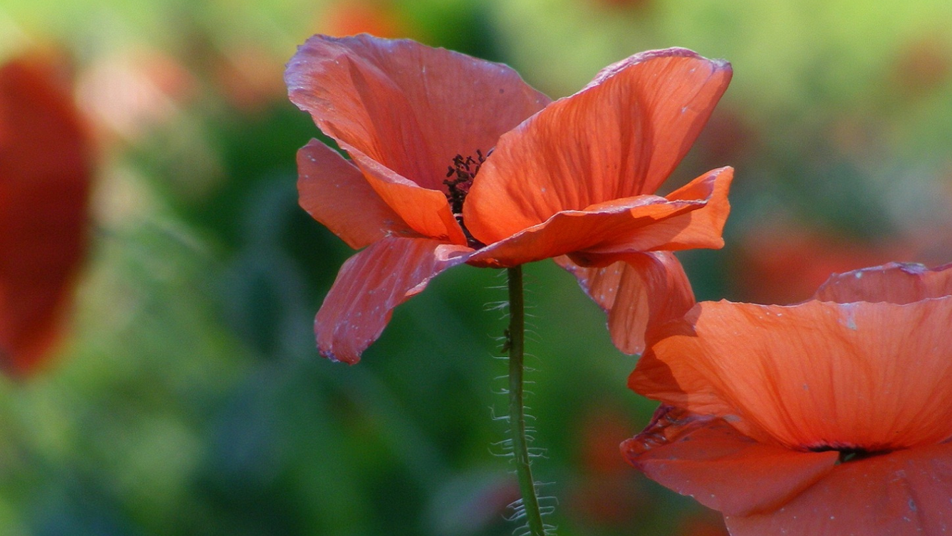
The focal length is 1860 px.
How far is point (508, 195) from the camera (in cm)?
26.9
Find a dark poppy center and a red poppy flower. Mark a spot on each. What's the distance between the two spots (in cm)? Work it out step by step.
Dark poppy center: pixel (462, 186), depth ≈ 29.6 cm
Red poppy flower: pixel (883, 428), depth ≈ 26.1 cm
Gap across the image ≈ 7.2 cm
Depth gap = 29.6 - 26.1 = 3.5 cm
Straight-line distance = √(gap across the image² + depth gap²) = √(7.2² + 3.5²) = 8.0 cm
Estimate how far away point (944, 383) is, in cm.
25.2
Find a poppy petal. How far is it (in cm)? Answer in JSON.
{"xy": [935, 509], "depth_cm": 24.2}
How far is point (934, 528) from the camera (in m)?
0.24
